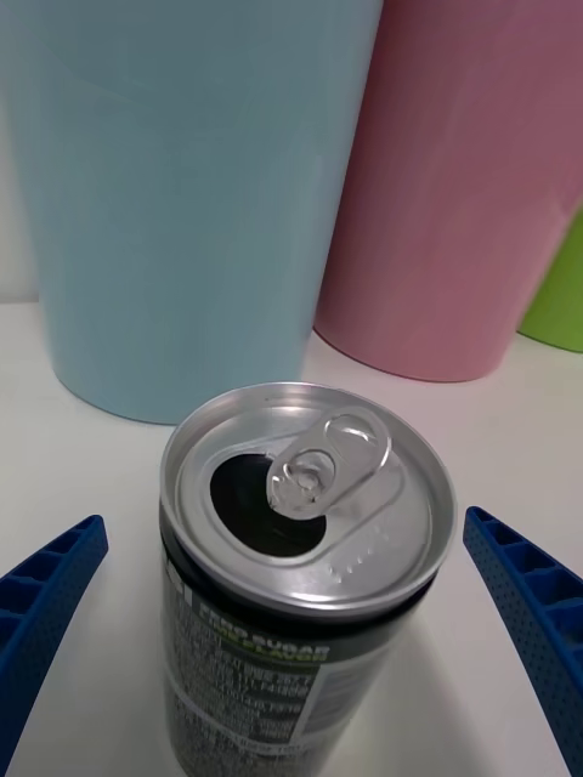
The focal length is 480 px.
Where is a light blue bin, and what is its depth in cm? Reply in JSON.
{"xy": [181, 206], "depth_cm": 17.7}
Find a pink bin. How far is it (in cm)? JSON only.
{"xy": [468, 154], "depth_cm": 22.9}
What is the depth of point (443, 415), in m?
0.285
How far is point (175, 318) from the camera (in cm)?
20.6
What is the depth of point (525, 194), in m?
0.239
